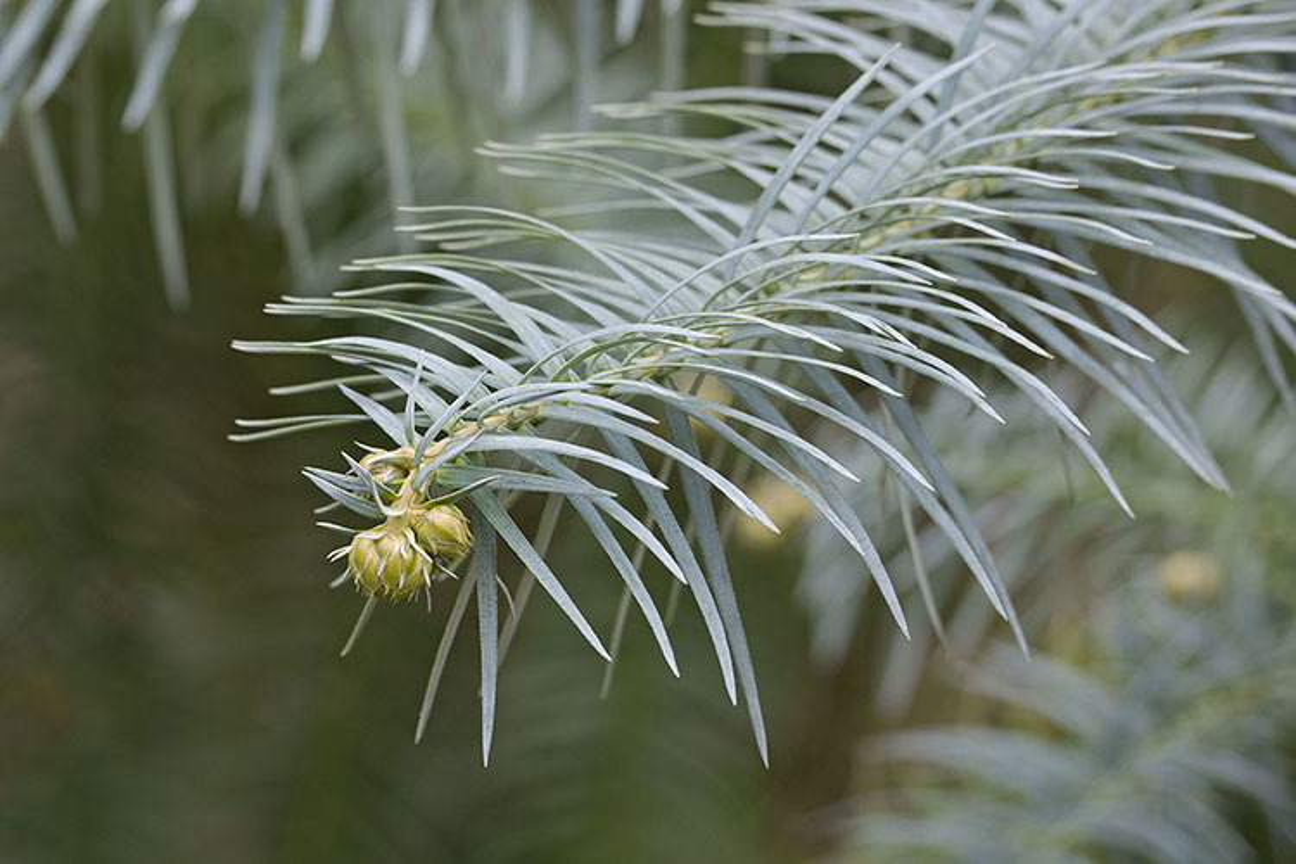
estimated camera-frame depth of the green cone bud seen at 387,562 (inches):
13.9
